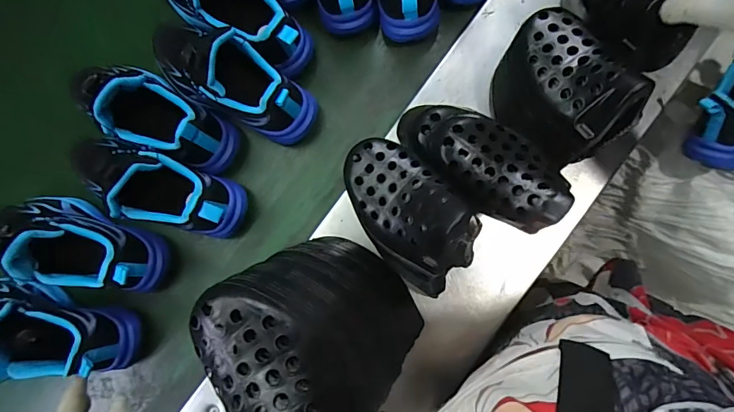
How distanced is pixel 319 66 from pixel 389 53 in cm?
9.3

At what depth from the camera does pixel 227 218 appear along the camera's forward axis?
52.7 cm

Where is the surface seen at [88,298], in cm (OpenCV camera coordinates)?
(-37.0, 12.3, 58.7)

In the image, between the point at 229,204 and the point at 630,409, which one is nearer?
the point at 630,409

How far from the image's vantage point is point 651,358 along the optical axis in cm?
31.7

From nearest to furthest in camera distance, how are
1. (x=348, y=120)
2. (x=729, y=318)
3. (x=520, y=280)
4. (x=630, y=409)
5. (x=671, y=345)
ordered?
1. (x=630, y=409)
2. (x=671, y=345)
3. (x=520, y=280)
4. (x=348, y=120)
5. (x=729, y=318)

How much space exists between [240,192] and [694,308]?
0.72 m

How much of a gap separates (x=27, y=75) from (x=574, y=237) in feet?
3.25

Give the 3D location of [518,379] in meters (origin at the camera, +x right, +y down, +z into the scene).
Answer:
(0.113, 0.130, 0.329)

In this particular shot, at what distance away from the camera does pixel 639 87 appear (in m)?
0.36

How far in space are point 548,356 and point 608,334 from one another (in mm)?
68

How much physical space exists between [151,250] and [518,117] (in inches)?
17.66

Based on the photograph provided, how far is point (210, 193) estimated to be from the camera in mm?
505

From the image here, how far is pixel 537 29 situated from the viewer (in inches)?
16.68

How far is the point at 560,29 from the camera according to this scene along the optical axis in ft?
1.36

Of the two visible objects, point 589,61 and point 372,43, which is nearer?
point 589,61

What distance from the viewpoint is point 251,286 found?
327 mm

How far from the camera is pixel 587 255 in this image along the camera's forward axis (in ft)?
2.76

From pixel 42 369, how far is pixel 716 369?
68.1 cm

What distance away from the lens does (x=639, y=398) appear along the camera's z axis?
0.27 m

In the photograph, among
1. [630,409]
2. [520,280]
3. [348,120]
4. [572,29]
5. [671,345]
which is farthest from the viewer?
[348,120]

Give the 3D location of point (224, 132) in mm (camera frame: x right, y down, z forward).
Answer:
(-172, -89, 533)

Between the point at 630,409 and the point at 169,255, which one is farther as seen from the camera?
the point at 169,255
